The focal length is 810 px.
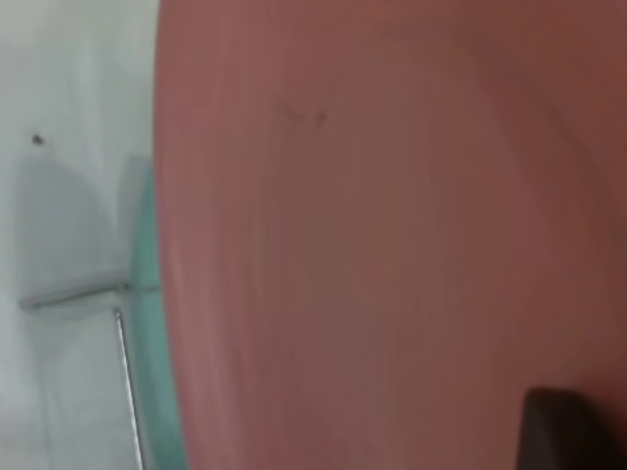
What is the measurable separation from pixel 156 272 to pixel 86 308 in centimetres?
3.5

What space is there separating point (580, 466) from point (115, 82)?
0.316 metres

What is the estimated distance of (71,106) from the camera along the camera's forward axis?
14.21 inches

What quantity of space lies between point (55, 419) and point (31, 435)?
0.011 meters

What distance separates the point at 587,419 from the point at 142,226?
272 mm

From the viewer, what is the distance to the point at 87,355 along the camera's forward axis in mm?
342

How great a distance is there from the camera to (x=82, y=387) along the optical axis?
13.31 inches

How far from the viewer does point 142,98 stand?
0.380 m

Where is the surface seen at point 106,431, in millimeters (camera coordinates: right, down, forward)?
(-87, 83, 339)

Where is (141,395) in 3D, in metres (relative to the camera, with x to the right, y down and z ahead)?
(-0.073, 0.068, 0.344)

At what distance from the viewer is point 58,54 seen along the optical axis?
1.191ft

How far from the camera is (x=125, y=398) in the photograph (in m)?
0.346

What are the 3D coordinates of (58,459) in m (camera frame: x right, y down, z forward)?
(-0.103, 0.091, 0.327)

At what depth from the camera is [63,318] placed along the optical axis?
1.115ft

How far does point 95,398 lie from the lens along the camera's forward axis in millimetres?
340

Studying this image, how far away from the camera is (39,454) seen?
0.324m

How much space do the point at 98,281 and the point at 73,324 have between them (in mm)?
21
